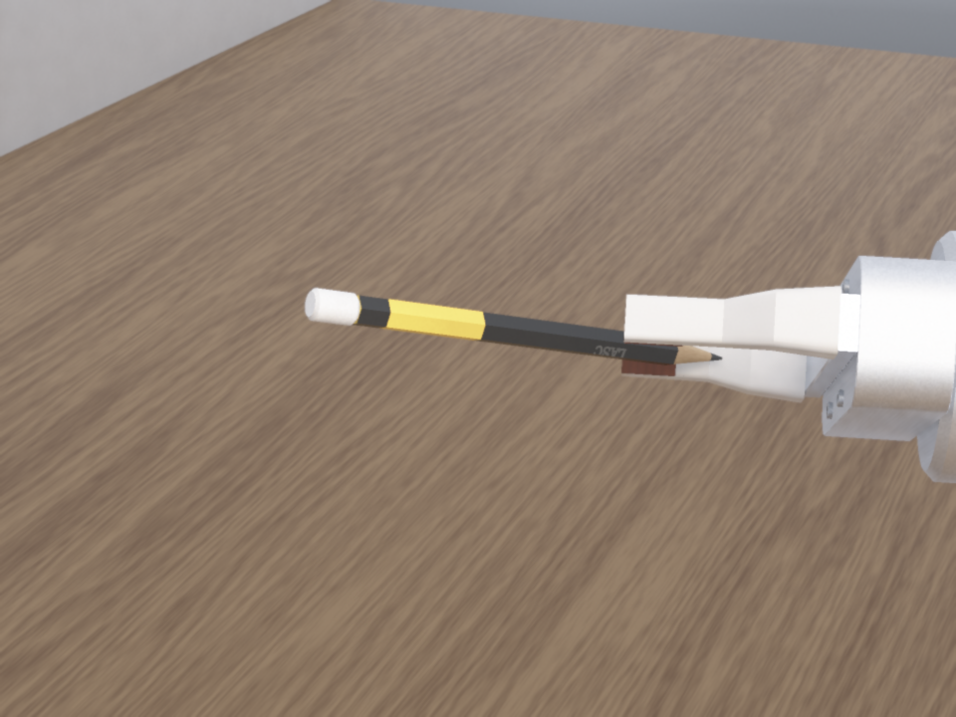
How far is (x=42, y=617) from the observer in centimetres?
279.5

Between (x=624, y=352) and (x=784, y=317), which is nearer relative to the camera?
(x=784, y=317)

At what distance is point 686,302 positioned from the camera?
0.714 metres

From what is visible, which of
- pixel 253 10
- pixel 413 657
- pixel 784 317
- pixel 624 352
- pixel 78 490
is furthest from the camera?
pixel 253 10

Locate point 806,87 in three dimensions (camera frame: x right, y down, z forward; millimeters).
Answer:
(603, -499, 4857)

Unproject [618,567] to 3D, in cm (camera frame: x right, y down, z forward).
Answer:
(15.6, 23.1, 293.3)

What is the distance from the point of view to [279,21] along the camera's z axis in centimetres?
523.8

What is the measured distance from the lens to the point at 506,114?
4657mm

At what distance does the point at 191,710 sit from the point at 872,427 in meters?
1.919

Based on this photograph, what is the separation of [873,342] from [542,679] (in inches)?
79.01

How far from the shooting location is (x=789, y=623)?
2.808 m

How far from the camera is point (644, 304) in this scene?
0.715 meters

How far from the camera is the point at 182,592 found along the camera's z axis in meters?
2.858

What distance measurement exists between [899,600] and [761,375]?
6.910ft

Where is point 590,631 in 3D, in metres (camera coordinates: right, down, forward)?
(0.118, 0.288, 2.784)

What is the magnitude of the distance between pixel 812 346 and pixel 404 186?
11.703 ft

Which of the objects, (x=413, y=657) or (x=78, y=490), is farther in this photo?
(x=78, y=490)

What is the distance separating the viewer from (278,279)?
3.817 meters

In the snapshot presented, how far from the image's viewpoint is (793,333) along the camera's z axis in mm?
696

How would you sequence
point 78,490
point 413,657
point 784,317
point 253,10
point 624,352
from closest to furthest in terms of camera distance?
point 784,317 → point 624,352 → point 413,657 → point 78,490 → point 253,10

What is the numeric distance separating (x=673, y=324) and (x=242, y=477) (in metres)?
2.462

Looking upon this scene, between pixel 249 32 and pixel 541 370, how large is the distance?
1.837m
